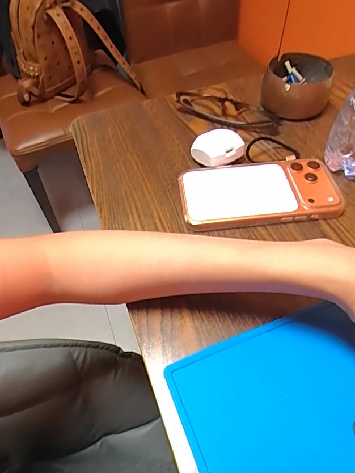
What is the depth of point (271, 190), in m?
0.363
